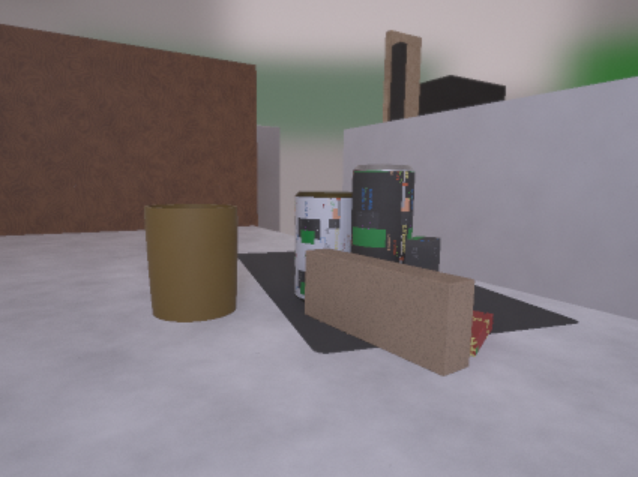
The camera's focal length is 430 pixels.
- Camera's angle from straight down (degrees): 83
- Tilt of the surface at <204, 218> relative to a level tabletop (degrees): 90
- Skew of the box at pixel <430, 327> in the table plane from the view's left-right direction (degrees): 55
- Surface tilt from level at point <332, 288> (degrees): 90
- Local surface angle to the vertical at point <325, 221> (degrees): 0
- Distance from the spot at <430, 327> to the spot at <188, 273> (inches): 8
